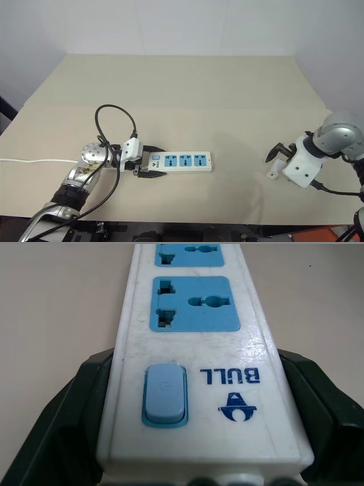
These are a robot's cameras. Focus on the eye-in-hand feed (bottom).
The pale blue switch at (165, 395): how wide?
0.013 m.
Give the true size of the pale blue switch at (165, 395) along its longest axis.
0.018 m.
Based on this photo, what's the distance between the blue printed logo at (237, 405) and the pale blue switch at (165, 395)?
0.021 m.
